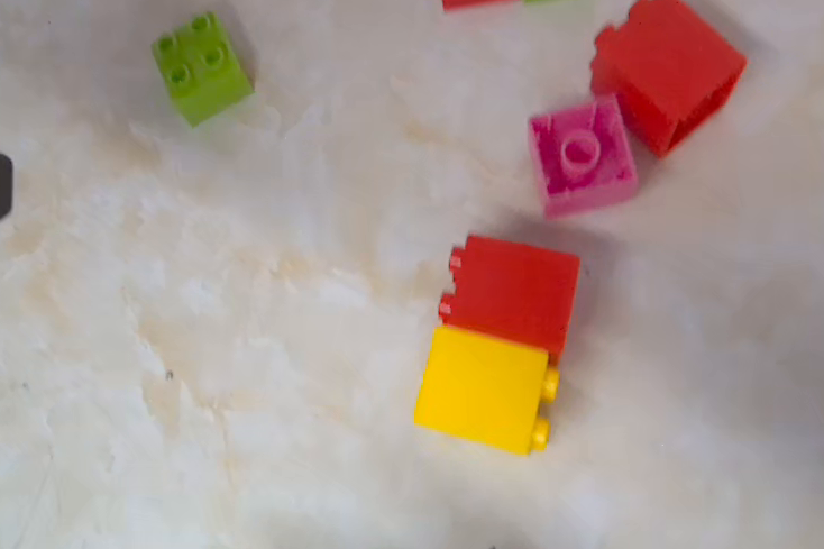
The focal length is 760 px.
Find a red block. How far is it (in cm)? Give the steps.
Position in the image: (666, 65)
Opposite edges: (621, 24), (710, 116)
Apparent size = √((710 − 621)² + (116 − 24)²) = 128 px
True size ≈ 4.3 cm
Distance from the camera = focal length × true size ÷ apparent size = 760 × 4.3 ÷ 128 = 25.5 cm
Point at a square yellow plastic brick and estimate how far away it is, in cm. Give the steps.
Position in the image: (486, 378)
Opposite edges: (424, 375), (539, 404)
Apparent size = √((539 − 424)² + (404 − 375)²) = 119 px
True size ≈ 3.8 cm
Distance from the camera = focal length × true size ÷ apparent size = 760 × 3.8 ÷ 119 = 24.3 cm
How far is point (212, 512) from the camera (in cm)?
28.9
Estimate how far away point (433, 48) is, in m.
0.317
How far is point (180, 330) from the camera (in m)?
0.310
